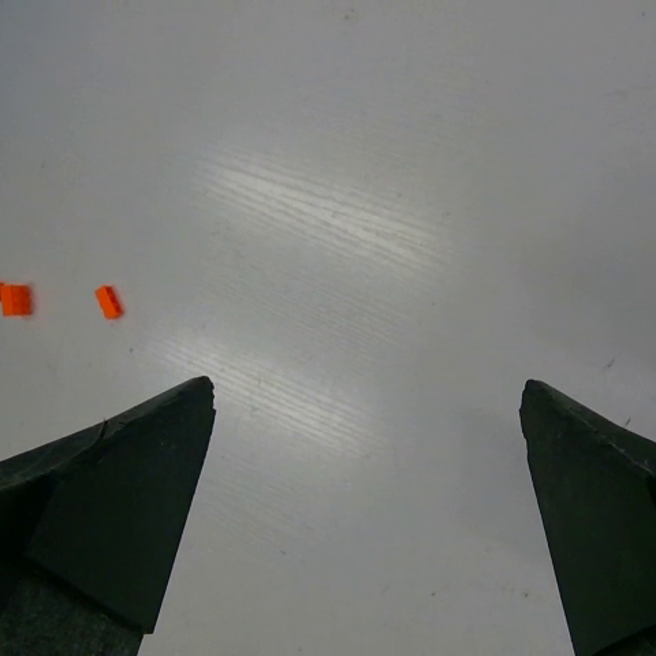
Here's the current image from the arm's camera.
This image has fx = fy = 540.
After going 40cm forward, am I still short of the tiny orange plastic brick at pixel (x=110, y=304)? Reply YES or NO.
NO
The tiny orange plastic brick at pixel (x=110, y=304) right of the gripper? Reply YES or NO.
NO
